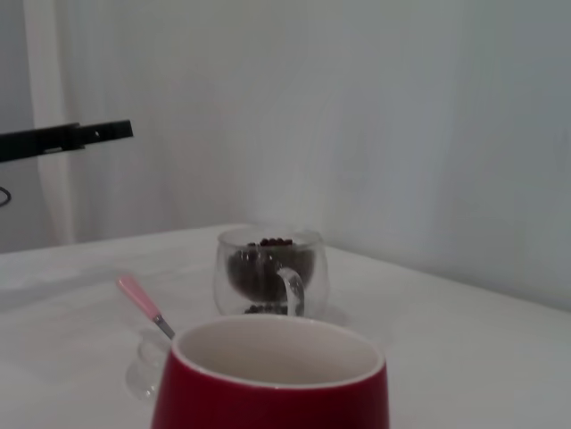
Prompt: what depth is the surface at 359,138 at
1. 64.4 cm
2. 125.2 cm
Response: 1. 64.4 cm

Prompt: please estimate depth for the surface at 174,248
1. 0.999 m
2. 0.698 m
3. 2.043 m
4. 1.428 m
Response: 2. 0.698 m

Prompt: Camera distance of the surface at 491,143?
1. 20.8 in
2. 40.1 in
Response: 1. 20.8 in

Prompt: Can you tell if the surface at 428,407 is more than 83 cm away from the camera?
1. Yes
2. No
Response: 2. No

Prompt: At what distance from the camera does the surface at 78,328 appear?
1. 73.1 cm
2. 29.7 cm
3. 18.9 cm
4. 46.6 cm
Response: 4. 46.6 cm

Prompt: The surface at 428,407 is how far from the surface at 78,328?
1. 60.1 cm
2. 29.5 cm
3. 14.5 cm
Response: 2. 29.5 cm

